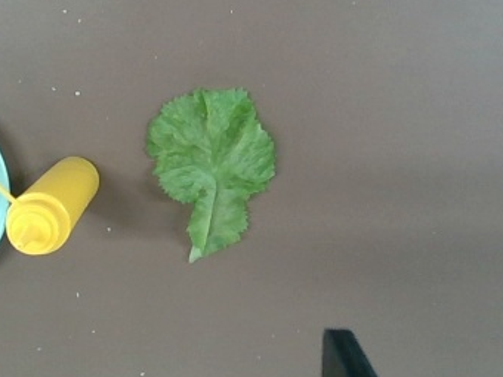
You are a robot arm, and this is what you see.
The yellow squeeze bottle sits 10 inches from the gripper's fingertips.
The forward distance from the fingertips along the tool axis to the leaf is 15 inches.
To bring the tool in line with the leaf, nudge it right.
